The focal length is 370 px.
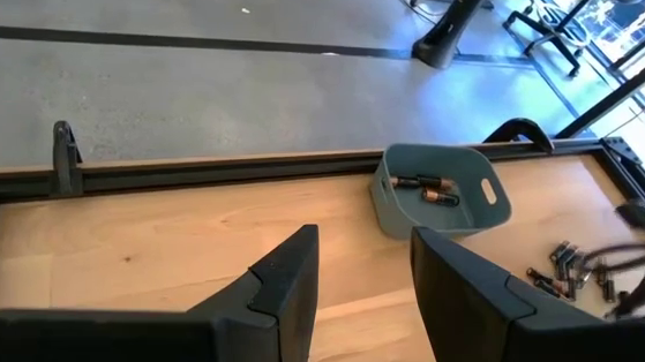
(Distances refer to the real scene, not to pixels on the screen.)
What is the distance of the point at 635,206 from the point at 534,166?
20.2cm

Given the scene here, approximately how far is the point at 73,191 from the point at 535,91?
283.5cm

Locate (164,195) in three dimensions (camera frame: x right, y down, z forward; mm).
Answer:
(-156, 14, 366)

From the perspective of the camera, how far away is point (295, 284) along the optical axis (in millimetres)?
73

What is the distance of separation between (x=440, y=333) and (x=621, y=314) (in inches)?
18.07

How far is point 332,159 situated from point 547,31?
10.470 ft

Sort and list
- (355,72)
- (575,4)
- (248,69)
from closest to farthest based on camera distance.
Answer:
(248,69), (355,72), (575,4)

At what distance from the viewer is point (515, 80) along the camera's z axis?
2.52m

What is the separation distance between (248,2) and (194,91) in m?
0.76

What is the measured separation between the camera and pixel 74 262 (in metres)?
0.31

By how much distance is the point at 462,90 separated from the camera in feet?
7.33

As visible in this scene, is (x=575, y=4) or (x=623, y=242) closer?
(x=623, y=242)

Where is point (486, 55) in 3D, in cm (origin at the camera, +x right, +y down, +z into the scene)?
(113.4, -86.8, 257.4)

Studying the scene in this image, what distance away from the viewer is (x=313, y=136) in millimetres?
1634

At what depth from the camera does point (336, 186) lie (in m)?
0.44

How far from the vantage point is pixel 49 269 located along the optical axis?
0.989ft

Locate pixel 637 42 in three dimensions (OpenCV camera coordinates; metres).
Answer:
(2.468, -1.091, 2.907)

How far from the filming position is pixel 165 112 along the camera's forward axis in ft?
4.74

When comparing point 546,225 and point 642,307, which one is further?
point 546,225

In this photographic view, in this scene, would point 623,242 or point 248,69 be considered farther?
point 248,69

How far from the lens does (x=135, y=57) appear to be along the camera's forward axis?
5.064 ft

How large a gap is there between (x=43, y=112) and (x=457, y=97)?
1996mm

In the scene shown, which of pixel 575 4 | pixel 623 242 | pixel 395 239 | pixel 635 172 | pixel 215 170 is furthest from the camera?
pixel 575 4
